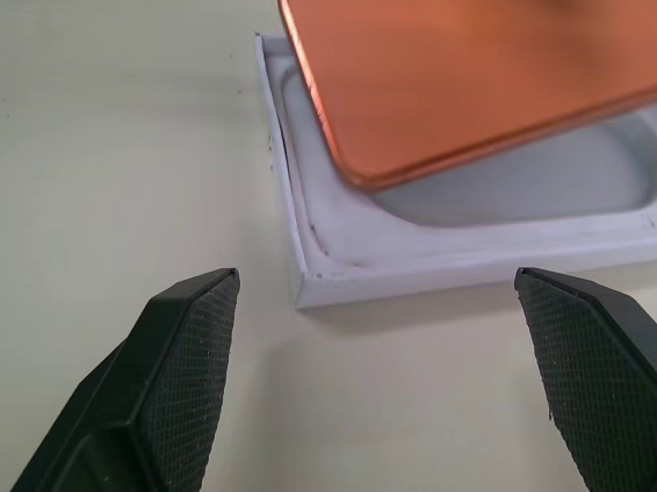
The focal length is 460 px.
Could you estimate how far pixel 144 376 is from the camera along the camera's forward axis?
61 millimetres

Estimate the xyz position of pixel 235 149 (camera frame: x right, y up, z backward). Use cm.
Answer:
(-3.2, 3.4, -16.0)

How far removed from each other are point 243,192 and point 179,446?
9.8cm

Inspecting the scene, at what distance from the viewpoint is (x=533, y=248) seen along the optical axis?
147mm

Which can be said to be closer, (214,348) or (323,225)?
(214,348)

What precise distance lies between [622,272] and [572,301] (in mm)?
101

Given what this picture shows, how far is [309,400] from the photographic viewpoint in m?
0.120

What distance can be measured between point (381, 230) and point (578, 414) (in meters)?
0.084

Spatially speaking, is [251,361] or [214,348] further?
[251,361]

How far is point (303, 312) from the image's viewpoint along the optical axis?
0.135 meters

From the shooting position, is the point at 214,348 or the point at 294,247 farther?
the point at 294,247

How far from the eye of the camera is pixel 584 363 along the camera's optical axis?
73 millimetres

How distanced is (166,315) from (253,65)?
0.137 metres

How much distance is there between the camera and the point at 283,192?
0.147 meters

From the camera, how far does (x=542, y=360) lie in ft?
0.291

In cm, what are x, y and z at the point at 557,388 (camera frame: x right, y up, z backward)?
(4.2, -2.6, -8.2)

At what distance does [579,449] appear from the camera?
7.4 cm

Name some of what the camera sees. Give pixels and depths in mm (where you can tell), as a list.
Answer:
- white box [320, 247]: 141 mm
- phone [483, 67]
